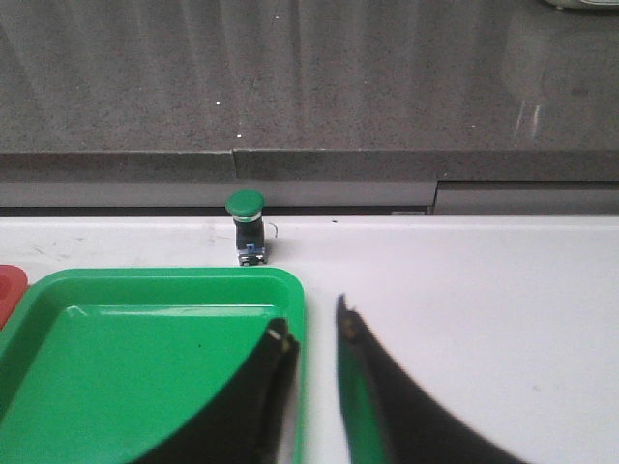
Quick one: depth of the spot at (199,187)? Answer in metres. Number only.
0.552
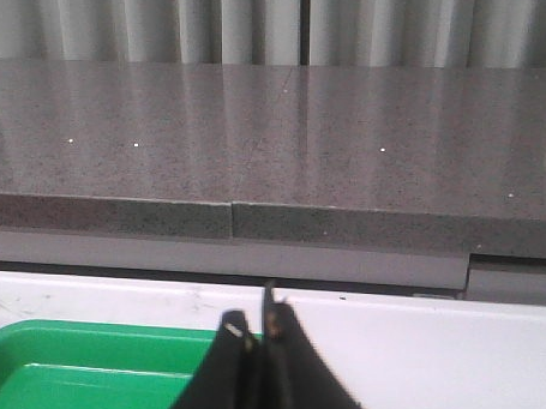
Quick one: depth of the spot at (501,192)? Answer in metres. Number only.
0.590
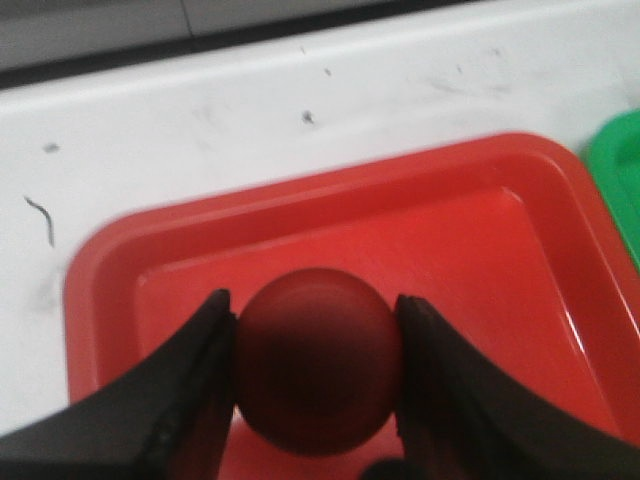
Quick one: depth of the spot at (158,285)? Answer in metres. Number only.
0.253
